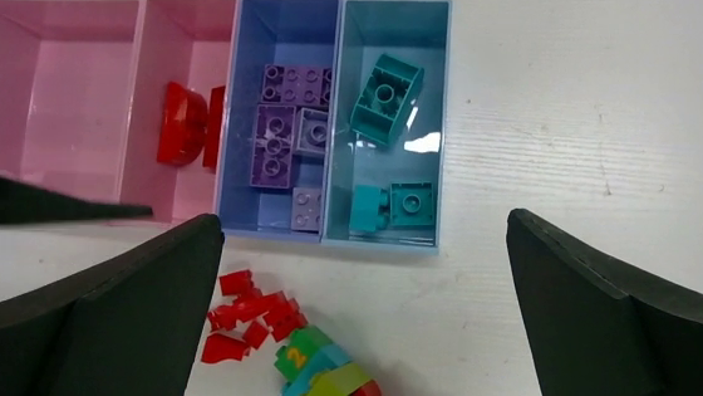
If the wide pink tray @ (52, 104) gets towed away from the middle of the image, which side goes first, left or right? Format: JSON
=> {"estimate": "left"}
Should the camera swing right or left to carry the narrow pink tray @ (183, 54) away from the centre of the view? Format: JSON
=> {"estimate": "right"}
